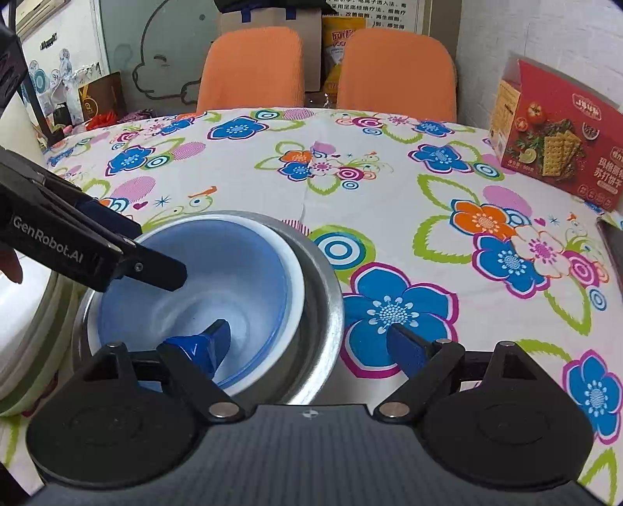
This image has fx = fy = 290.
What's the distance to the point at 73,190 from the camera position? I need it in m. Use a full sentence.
In this image, the depth of the point at 73,190 is roughly 0.150 m.
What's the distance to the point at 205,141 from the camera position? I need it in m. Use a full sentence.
In this image, the depth of the point at 205,141 is roughly 0.376 m.
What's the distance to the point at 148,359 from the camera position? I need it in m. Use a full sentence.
In this image, the depth of the point at 148,359 is roughly 0.078 m.
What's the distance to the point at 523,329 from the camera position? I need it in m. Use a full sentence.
In this image, the depth of the point at 523,329 is roughly 0.164 m.
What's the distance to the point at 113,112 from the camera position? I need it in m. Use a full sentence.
In this image, the depth of the point at 113,112 is roughly 1.223 m.
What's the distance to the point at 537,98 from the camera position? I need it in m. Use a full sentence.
In this image, the depth of the point at 537,98 is roughly 0.244 m.
